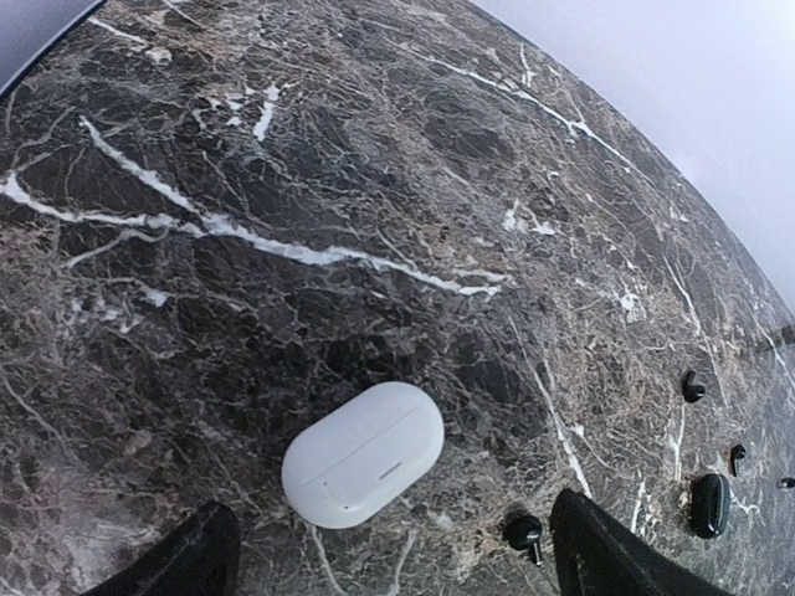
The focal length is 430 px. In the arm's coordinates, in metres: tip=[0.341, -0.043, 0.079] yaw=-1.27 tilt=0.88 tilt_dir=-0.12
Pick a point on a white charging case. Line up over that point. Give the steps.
White charging case: pixel (360, 456)
Going straight down, the gripper lands at: (336, 505)
Offset right in the picture ≈ 0.008 m
Offset up in the picture ≈ 0.018 m
Picture right, in the arm's axes = (cos(yaw), sin(yaw)) = (cos(-1.27), sin(-1.27)) = (0.296, -0.955)
Picture up, in the arm's axes = (-sin(yaw), cos(yaw)) = (0.955, 0.296)
Move = offset right × picture right + offset up × picture up = 0.008 × (0.296, -0.955) + 0.018 × (0.955, 0.296) = (0.020, -0.002) m
Goal = tip + move = (0.341, -0.043) + (0.020, -0.002) = (0.361, -0.045) m
Length of the move = √(0.020² + (-0.002)²) = 0.02010 m
Lined up to begin with (within 0.02 m)? 0.02010 ≥ 0.02, so no
